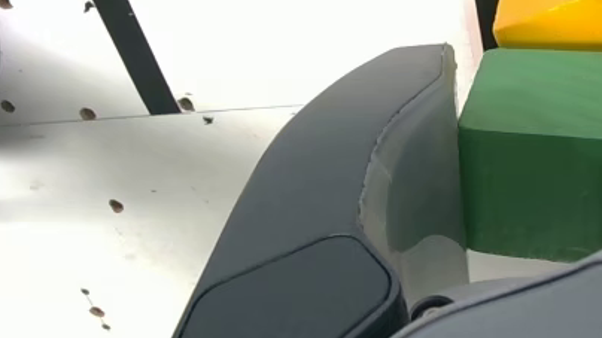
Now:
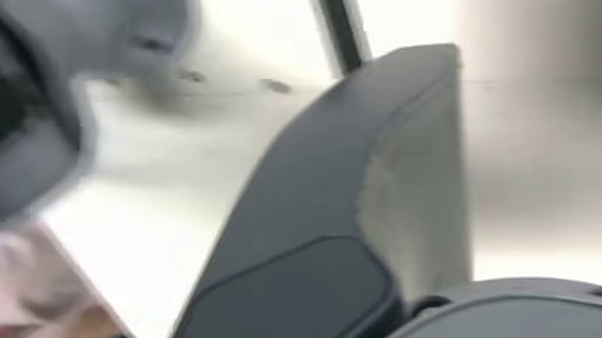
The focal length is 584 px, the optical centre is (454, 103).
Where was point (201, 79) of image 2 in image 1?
[13, 109]
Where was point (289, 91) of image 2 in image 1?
[101, 119]
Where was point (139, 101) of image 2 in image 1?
out of view
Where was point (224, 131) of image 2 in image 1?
[49, 164]
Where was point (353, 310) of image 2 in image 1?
on the gripper
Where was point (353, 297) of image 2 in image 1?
on the gripper
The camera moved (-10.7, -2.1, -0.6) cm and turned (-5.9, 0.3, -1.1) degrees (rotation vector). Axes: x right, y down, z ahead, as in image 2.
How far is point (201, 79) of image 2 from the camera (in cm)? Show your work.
Match in image 1: (13, 109)
Lens distortion: too large to triangulate
Estimated depth ≈ 33.6 cm
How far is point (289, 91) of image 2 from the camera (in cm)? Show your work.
Match in image 1: (101, 119)
Lens distortion: small
Without the rotation = (101, 119) rotated by (5.9, -0.3, 1.1) degrees = (96, 52)
Parallax in x = 96 − 289 = -193 px
Pixels from centre = 96 − 454 = -358 px
Depth = (focal length × move right − pixels from centre × move ahead) ÷ parallax = (584 × (-10.7) − (-358) × (-0.6)) ÷ (-193) = (-6248.8 − 214.8) ÷ (-193) = -6463.6 ÷ (-193) = 33.5 cm
